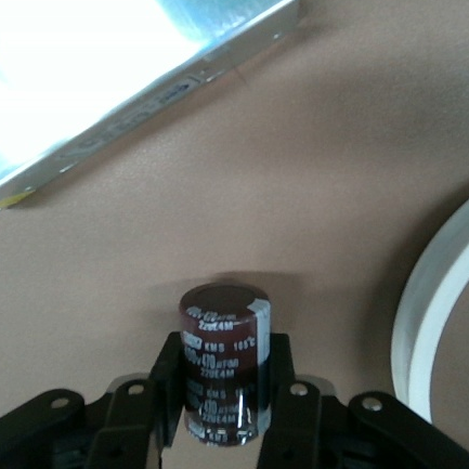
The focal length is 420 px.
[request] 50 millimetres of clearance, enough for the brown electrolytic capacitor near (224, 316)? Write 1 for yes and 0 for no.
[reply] 1
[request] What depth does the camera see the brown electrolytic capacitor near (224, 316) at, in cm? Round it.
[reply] roughly 13 centimetres
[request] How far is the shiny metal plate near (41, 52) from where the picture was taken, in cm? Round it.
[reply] roughly 11 centimetres
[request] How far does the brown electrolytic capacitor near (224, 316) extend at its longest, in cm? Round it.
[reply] roughly 5 centimetres
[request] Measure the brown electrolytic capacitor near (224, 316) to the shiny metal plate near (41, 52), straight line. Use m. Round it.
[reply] roughly 0.09 metres
